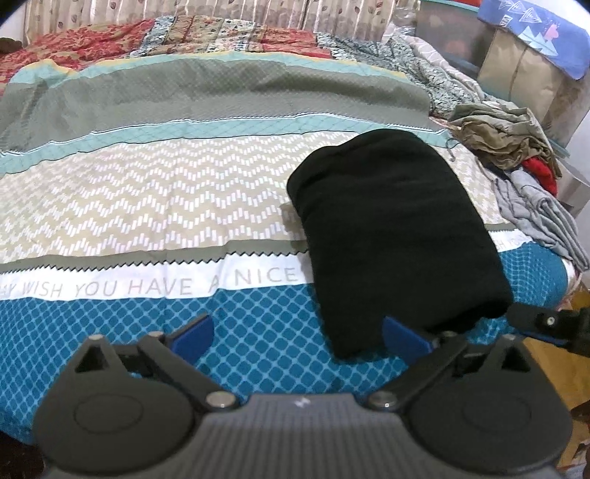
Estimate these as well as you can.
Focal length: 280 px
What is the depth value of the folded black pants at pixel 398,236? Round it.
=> 9 inches
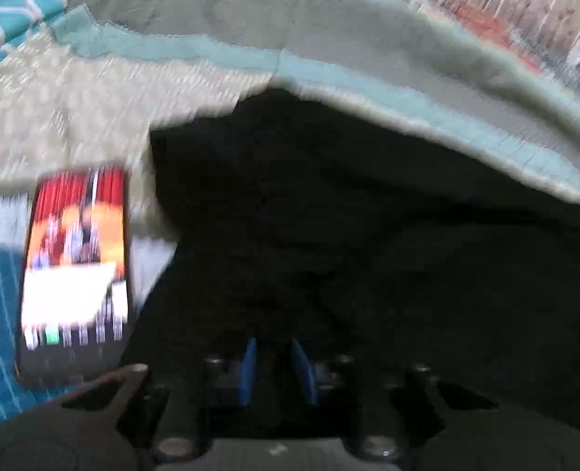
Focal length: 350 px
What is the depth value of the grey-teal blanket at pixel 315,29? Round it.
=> 21 inches
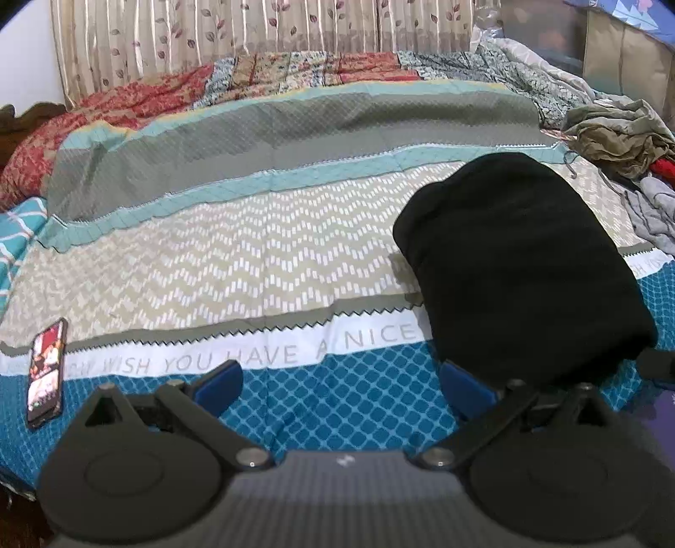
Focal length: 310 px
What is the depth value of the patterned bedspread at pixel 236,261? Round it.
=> 14 inches
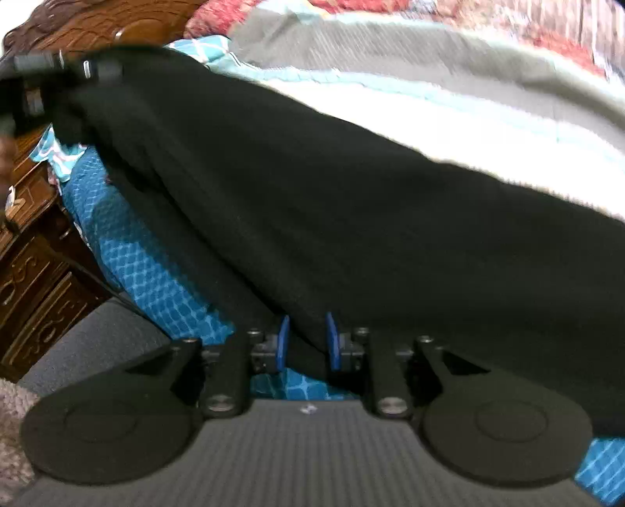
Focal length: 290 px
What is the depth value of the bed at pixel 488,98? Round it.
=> 17 inches
